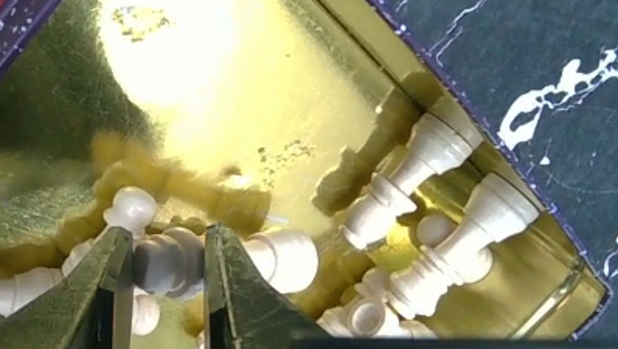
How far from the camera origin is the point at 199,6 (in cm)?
15.4

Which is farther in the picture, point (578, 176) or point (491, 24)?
point (578, 176)

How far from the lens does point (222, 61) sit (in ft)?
0.54

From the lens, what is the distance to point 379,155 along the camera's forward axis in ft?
0.67

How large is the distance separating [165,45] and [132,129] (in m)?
0.02

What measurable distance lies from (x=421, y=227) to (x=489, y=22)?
6.3 centimetres

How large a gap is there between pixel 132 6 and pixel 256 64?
36 mm

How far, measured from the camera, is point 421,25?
19.3 centimetres

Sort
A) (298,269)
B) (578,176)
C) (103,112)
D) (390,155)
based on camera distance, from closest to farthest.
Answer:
1. (103,112)
2. (298,269)
3. (390,155)
4. (578,176)

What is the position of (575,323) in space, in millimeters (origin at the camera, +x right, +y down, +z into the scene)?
(73, 41, 201)

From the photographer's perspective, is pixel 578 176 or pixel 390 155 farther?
pixel 578 176

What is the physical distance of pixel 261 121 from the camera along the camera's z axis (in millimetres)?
177

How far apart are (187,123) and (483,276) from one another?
0.366 feet

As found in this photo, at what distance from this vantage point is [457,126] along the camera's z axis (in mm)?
188

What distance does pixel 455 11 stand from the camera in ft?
0.64

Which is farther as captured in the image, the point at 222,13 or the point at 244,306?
the point at 222,13

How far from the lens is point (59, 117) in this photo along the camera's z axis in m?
0.15

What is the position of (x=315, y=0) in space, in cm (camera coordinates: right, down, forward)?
(0.1, -4.3, 16.8)

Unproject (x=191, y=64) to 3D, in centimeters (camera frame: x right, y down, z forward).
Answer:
(-2.8, -2.7, 16.0)

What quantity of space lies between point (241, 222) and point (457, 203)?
0.07 metres

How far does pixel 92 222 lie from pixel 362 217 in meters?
0.07

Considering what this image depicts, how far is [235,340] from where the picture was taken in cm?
8.5

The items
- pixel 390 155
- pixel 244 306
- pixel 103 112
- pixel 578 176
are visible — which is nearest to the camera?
pixel 244 306
